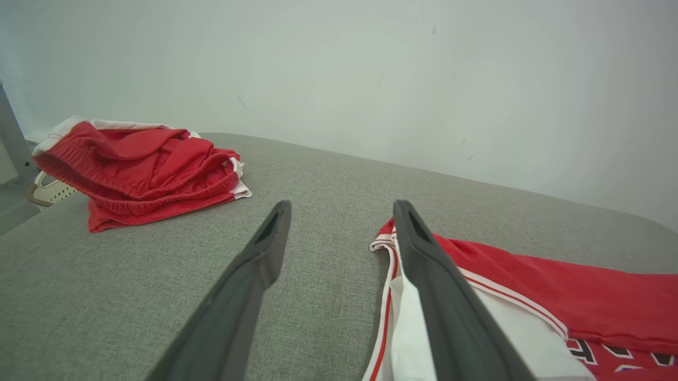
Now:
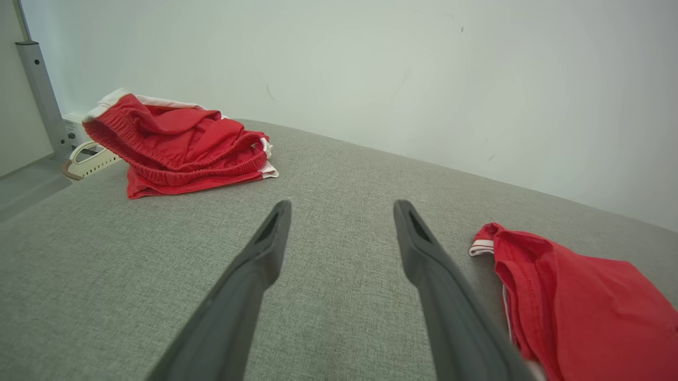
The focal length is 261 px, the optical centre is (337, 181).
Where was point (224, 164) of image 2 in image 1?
[193, 187]
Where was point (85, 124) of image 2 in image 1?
[35, 157]
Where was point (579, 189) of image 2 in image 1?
[555, 182]
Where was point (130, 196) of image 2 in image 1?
[92, 229]
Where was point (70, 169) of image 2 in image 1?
[35, 195]
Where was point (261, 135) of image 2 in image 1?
[231, 154]
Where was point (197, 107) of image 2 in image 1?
[162, 126]
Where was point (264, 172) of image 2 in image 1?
[235, 193]
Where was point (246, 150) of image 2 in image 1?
[216, 169]
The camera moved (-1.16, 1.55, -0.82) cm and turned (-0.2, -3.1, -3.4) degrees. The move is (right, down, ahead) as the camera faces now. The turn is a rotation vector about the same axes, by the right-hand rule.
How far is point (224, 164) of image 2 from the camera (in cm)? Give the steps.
In image 1: (193, 187)
Lens distortion: small
Without the rotation = (193, 187) rotated by (0.2, 3.1, 3.4) degrees = (211, 178)
Disparity in y = 178 - 164 = 14 px
Pixels from centre = 178 - 181 = -3 px
Depth = (focal length × move down - pixels from centre × move ahead) / disparity = (261 × 1.55 - (-3) × (-0.82)) / 14 = (404.55 - 2.46) / 14 = 402.09 / 14 = 28.7 cm
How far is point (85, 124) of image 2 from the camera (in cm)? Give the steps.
In image 1: (35, 157)
Lens distortion: too large to triangulate
Depth ≈ 21.7 cm
